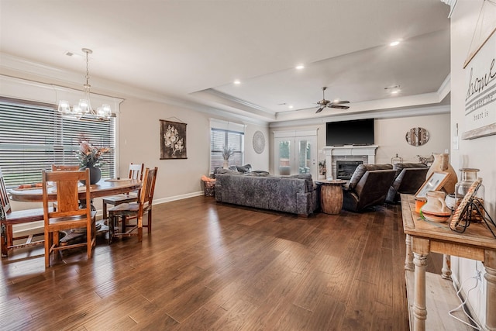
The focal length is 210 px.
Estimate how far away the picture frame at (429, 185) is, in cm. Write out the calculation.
Edge pixels: (415, 197), (448, 173)
Physical span ≈ 30.2 cm
Span in the image = sqrt((448 - 415)^2 + (197 - 173)^2) = 41 px
Distance from the camera = focal length * physical span / span in the image = 210 * 30.2 / 41 = 154.7 cm
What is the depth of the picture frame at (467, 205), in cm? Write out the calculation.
Edge pixels: (477, 178), (461, 232)
Physical span ≈ 28.7 cm
Span in the image = sqrt((477 - 461)^2 + (232 - 178)^2) = 56 px
Distance from the camera = focal length * physical span / span in the image = 210 * 28.7 / 56 = 107.6 cm
